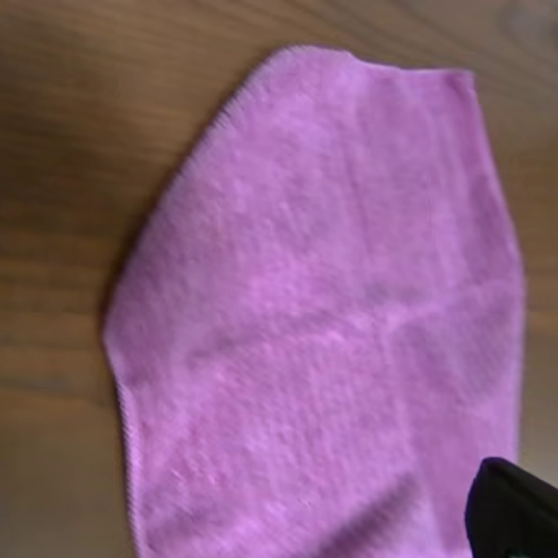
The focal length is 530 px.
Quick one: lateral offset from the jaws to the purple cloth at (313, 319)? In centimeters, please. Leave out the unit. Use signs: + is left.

-4.7

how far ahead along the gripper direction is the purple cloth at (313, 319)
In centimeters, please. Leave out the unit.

16.6

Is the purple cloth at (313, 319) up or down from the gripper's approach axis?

down

